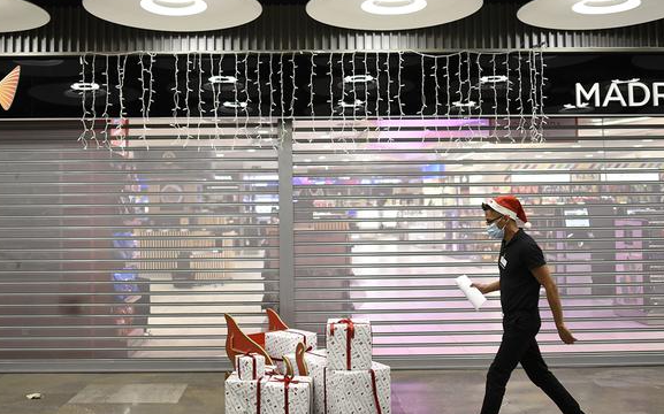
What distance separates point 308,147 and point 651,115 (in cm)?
339

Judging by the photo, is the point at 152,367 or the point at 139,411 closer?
the point at 139,411

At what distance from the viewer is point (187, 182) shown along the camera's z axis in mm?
7076

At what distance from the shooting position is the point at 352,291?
279 inches

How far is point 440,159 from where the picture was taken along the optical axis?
7.18 metres

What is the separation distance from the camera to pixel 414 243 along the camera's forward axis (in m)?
7.16

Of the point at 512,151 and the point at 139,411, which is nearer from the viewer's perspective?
the point at 139,411

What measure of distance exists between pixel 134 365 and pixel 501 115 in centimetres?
436

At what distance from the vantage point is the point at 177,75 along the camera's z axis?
685 centimetres

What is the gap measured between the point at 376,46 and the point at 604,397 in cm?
371

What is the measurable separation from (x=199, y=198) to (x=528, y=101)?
3406 millimetres

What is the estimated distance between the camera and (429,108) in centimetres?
702

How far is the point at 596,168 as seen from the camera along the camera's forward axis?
7254mm

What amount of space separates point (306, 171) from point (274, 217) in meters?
0.56

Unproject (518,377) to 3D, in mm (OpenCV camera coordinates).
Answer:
(1739, 1594, 6766)

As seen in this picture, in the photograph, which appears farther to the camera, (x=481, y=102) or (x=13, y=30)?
(x=481, y=102)

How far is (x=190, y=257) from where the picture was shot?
705 centimetres

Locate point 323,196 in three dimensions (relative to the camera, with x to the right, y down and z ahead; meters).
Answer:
(-0.08, -0.11, 7.12)

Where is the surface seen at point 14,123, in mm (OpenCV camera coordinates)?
(-3201, -840, 7009)

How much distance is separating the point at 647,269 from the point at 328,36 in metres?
3.95

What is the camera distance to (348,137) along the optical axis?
7095 mm
